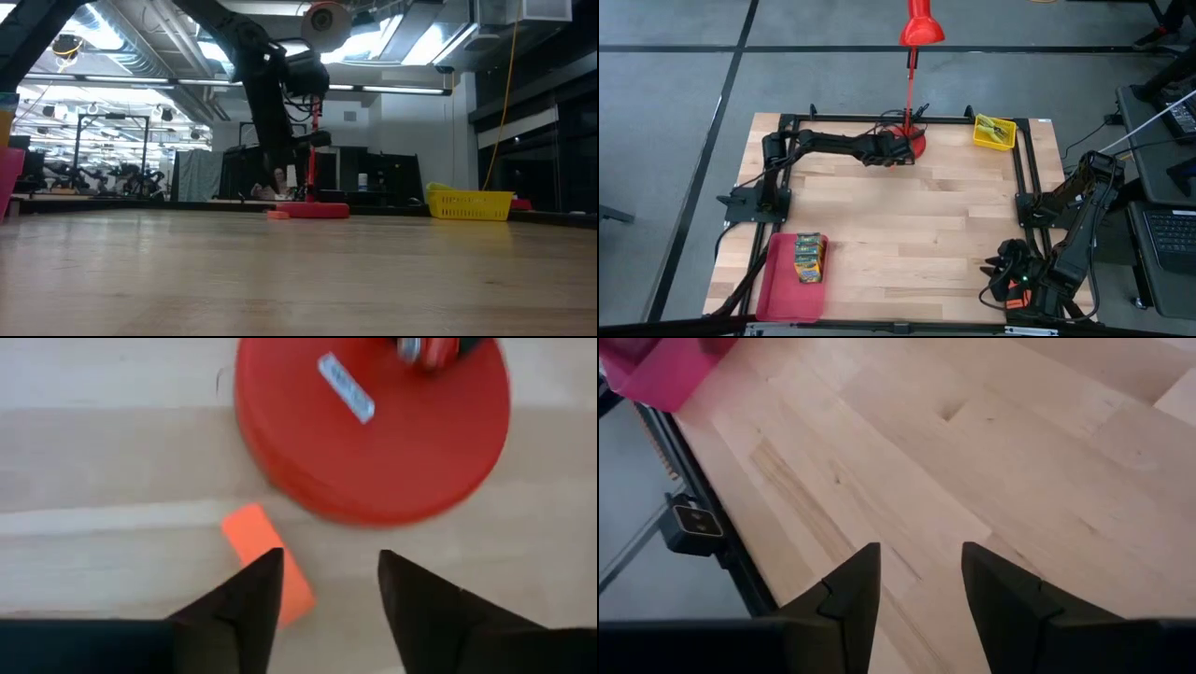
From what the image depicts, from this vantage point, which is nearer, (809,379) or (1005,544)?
(1005,544)

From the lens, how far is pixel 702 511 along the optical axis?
1.091ft

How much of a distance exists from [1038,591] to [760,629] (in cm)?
6.0

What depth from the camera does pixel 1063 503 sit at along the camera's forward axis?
220 millimetres

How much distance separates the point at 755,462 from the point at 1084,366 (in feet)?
1.137

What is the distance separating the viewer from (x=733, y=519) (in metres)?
0.348

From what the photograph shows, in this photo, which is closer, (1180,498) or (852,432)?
(1180,498)

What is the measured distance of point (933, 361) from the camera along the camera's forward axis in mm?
300

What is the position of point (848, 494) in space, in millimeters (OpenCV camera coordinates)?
(-46, -10, 295)

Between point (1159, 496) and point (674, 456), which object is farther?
point (674, 456)

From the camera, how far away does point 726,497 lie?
0.363 metres

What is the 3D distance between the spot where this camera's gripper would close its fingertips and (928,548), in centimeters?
14.3

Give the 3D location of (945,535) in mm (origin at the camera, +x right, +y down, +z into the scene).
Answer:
(40, 25, 247)

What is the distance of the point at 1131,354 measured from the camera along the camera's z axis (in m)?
0.231

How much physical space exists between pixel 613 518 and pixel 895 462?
251.2 cm

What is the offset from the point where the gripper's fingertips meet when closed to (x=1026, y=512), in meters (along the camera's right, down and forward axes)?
(0.088, -0.013, 0.119)

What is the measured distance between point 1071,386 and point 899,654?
253mm

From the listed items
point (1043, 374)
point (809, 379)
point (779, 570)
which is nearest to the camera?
point (1043, 374)

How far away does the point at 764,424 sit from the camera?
0.372 meters

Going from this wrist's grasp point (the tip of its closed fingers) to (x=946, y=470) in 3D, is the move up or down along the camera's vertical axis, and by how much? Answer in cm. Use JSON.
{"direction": "up", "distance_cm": 4.8}

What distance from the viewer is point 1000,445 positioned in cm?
25.1

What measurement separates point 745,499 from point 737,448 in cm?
7.7

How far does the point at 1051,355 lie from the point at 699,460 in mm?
431

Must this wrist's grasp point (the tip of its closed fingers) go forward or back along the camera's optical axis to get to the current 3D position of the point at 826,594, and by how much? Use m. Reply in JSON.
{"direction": "back", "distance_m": 0.043}

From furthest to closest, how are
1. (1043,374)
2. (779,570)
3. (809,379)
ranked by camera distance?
(809,379) > (779,570) > (1043,374)

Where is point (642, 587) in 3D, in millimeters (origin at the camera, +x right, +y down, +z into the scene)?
(-1422, 465, 1680)

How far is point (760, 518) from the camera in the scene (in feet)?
1.088
